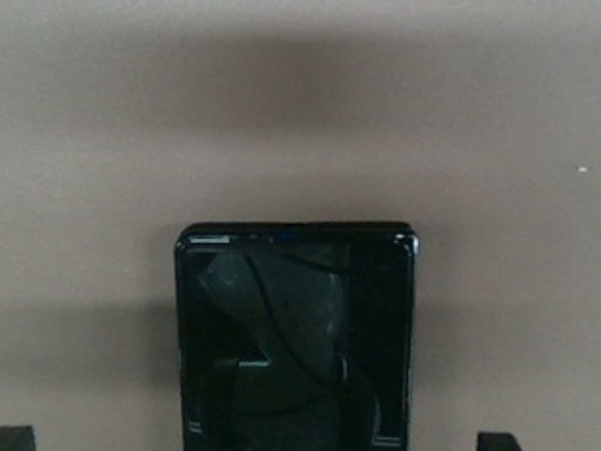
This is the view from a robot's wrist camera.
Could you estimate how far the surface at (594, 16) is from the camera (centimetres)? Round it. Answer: 20 centimetres.
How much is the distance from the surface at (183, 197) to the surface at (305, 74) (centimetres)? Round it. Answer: 5 centimetres.
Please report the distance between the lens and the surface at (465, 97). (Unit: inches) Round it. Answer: 8 inches.
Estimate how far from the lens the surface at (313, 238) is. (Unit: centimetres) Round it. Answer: 22 centimetres.
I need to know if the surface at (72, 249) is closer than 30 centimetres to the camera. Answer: Yes.
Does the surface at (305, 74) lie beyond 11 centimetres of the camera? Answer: Yes.
